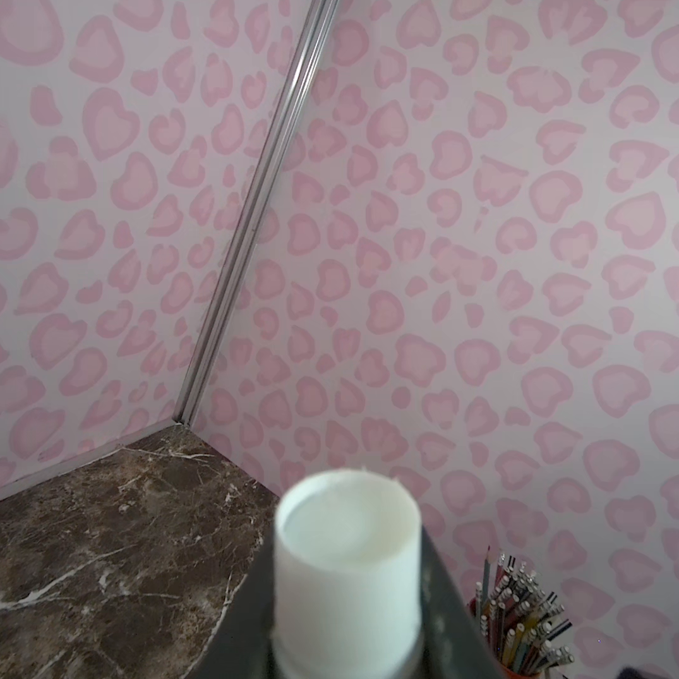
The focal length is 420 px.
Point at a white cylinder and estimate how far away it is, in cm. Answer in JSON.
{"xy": [345, 629], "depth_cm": 6.0}
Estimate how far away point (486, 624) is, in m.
0.49
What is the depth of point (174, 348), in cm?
77.6
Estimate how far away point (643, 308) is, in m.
0.60
